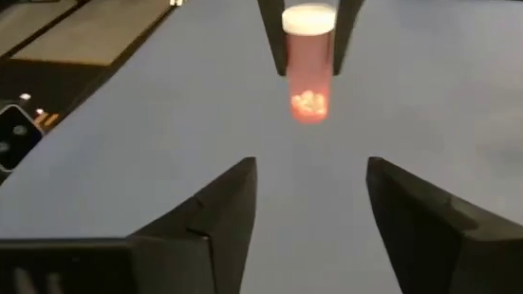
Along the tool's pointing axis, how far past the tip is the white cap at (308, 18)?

Around 5.8 centimetres.

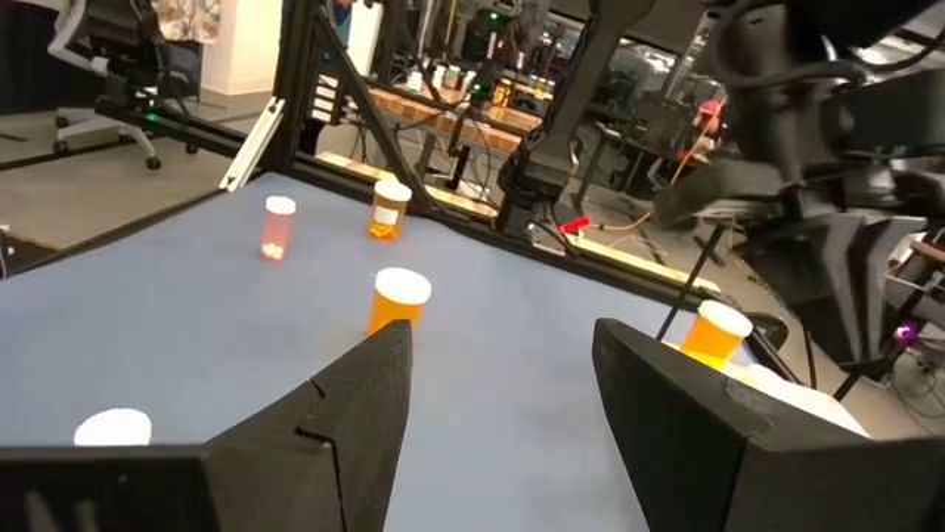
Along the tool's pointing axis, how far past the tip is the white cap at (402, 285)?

Around 26.4 centimetres.

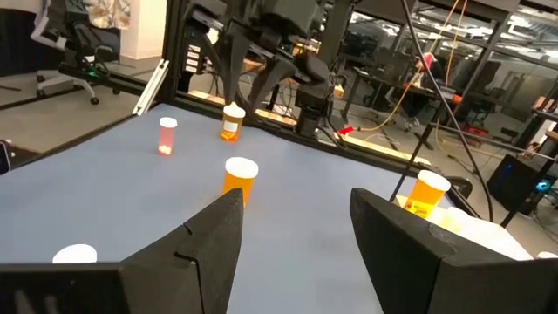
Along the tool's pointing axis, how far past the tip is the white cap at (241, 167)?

Around 26.4 centimetres.

